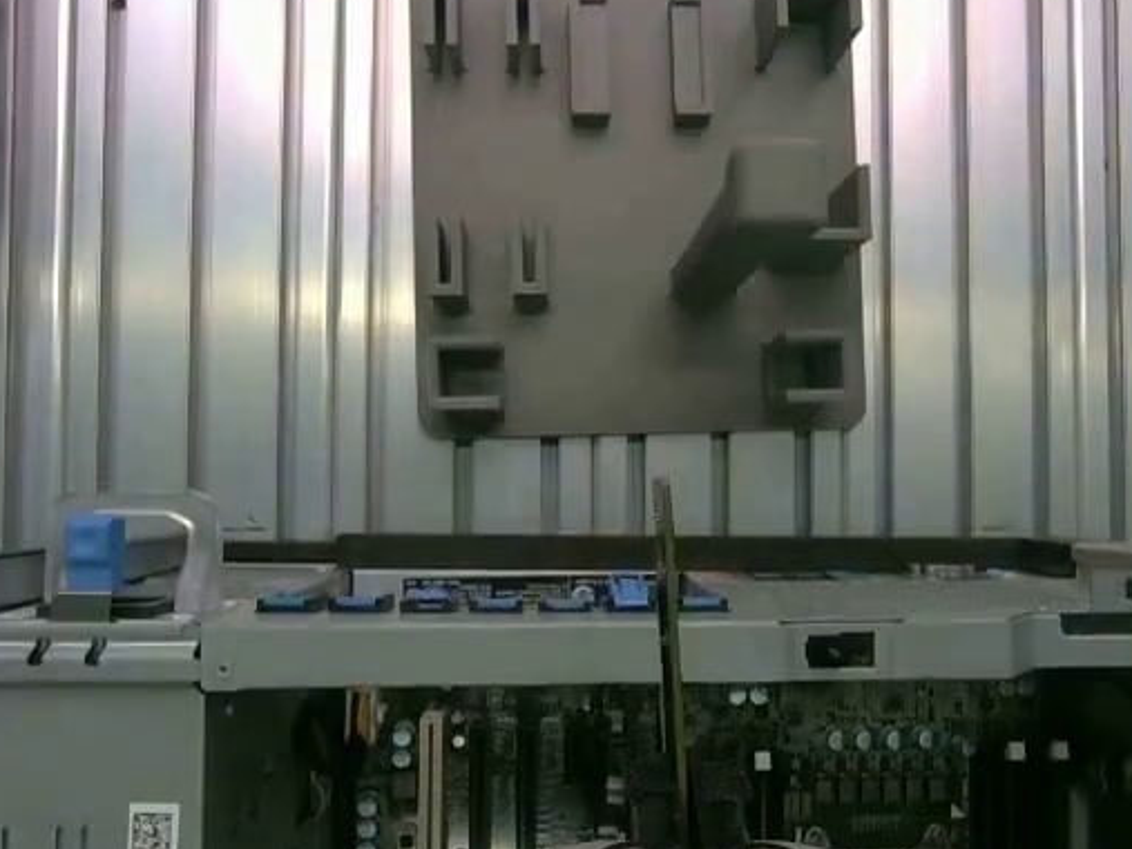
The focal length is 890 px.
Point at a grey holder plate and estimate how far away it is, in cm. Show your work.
Pixel: (641, 186)
Opposite edges: (416, 203), (866, 191)
Span in the image = √((866 − 416)² + (203 − 191)²) = 450 px
Actual span ≈ 20.1 cm
Distance = focal length × actual span ÷ span in the image = 890 × 20.1 ÷ 450 = 39.8 cm
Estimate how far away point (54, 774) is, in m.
0.230
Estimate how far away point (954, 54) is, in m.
0.433
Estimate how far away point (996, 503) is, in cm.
42.5
